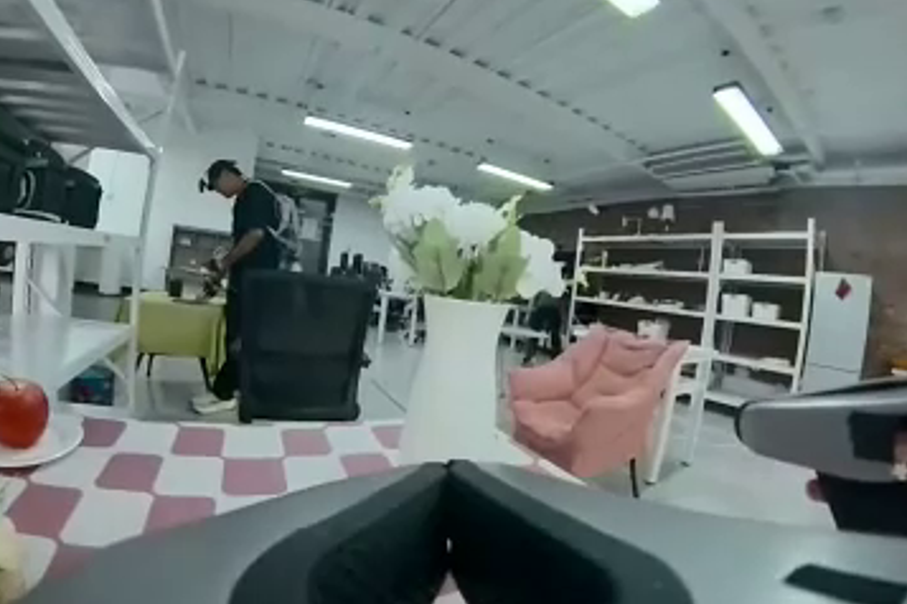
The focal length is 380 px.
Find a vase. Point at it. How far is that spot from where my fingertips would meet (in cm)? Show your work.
Where the fingertips would meet: pixel (469, 455), depth ≈ 11.0 cm
Vase: pixel (453, 397), depth ≈ 31.9 cm
Ahead = object depth - fingertip depth = 31.9 - 11.0 = 20.9 cm
Right of the fingertips ≈ 0.1 cm
Down from the fingertips ≈ 4.8 cm
Straight-line distance = sqrt(ahead^2 + right^2 + down^2) = sqrt(20.9^2 + 0.1^2 + 4.8^2) = 21.4 cm
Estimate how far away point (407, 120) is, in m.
4.45
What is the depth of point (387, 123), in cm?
460.5
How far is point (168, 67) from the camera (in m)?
1.43
